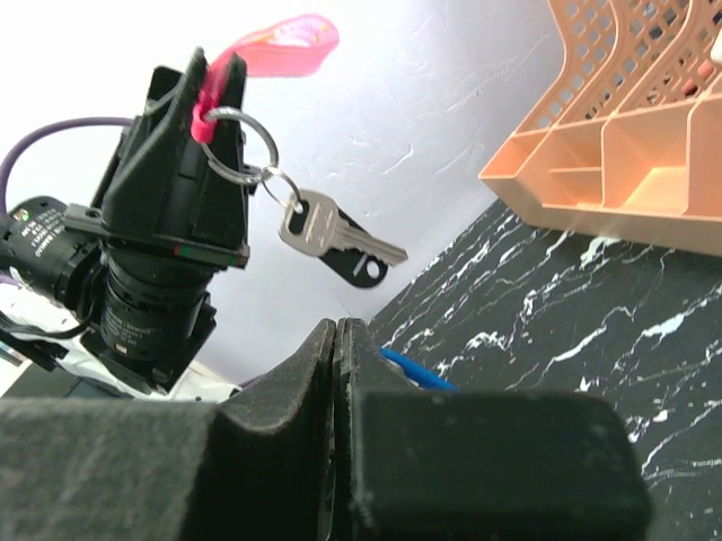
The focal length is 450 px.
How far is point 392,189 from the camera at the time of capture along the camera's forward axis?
692mm

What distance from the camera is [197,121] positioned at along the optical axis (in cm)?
15.6

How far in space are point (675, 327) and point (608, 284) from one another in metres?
0.079

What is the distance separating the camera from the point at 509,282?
1.633 feet

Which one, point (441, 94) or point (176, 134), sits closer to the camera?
point (176, 134)

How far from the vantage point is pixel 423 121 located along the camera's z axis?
646 mm

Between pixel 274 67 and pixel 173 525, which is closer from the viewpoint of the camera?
pixel 173 525

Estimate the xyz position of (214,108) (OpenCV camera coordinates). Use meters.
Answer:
(-0.052, -0.059, 0.157)

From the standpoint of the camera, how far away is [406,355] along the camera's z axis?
1.903 ft

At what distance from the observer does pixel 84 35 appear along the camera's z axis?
0.597 meters

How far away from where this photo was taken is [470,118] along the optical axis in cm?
64.3

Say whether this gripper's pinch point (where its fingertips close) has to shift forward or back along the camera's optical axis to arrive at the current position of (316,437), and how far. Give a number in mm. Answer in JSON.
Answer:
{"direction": "back", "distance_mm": 88}

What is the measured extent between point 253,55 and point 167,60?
0.531 meters

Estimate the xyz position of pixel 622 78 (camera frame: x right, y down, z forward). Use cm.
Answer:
(26.6, -20.0, 44.8)

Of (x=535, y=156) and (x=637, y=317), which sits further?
(x=535, y=156)

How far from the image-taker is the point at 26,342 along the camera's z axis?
0.450 metres

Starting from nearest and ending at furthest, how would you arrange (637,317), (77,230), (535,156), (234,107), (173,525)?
(173,525), (234,107), (77,230), (637,317), (535,156)

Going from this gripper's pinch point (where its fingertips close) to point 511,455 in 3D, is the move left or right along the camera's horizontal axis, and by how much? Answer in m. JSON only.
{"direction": "right", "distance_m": 0.019}

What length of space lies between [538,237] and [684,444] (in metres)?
0.293

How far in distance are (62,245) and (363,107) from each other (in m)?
0.475

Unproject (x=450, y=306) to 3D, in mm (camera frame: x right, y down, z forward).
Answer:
(114, 40, 572)

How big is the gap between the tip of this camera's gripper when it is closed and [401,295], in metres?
0.577

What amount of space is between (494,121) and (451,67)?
0.099 meters

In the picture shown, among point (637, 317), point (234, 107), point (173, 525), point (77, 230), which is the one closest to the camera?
point (173, 525)

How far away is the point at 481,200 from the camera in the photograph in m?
0.683

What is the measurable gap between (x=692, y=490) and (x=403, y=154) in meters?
0.537

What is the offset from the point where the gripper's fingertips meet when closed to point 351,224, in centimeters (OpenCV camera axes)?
(0.4, -3.6, 1.9)
